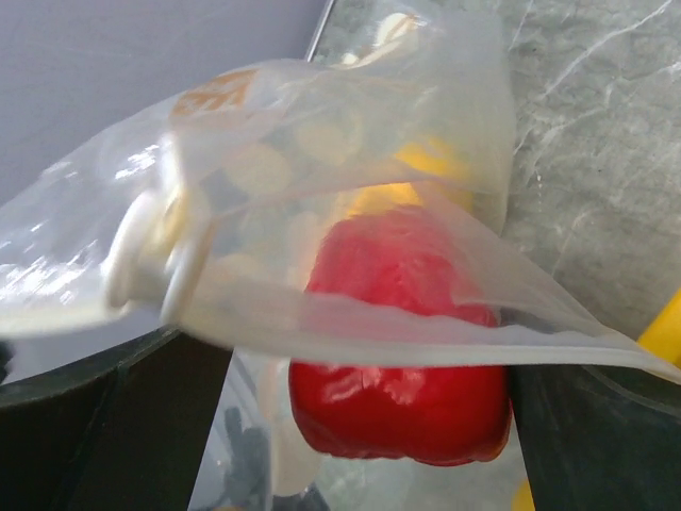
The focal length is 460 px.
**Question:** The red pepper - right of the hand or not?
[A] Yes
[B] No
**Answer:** [A]

